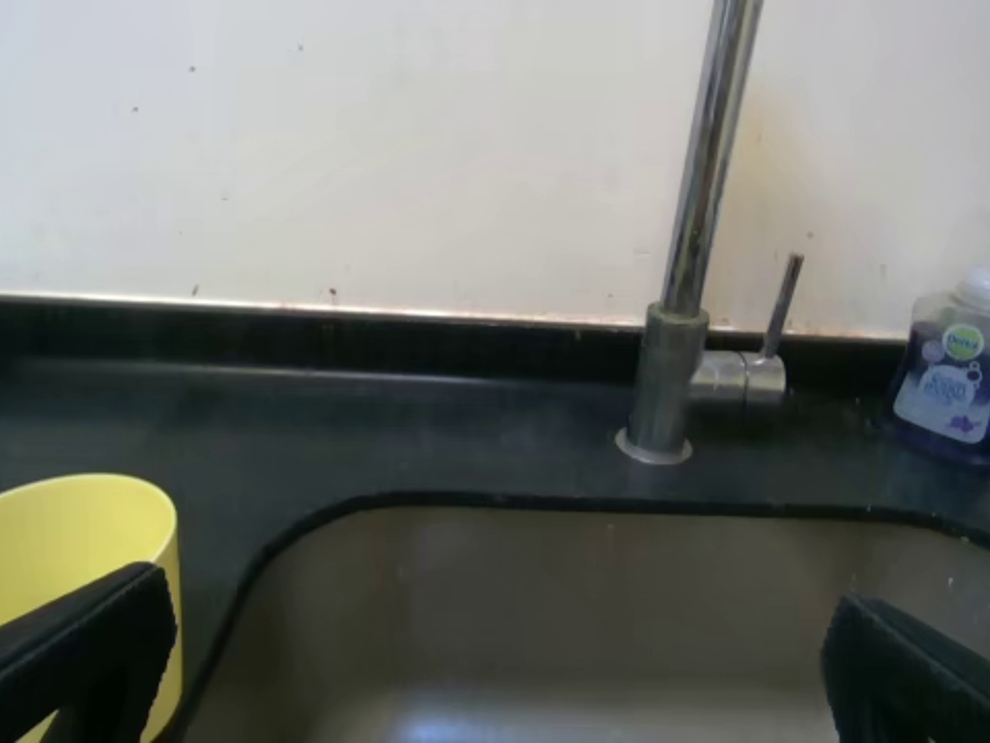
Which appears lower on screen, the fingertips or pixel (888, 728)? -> Pixel (888, 728) is lower in the camera image.
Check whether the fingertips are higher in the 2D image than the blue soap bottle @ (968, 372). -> No.
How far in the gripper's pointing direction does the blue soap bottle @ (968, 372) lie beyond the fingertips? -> About 31.5 centimetres along the axis.
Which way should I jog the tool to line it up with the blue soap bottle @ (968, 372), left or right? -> My answer: right.
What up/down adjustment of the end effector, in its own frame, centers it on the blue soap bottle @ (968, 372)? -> The gripper should go 12.4 centimetres down.
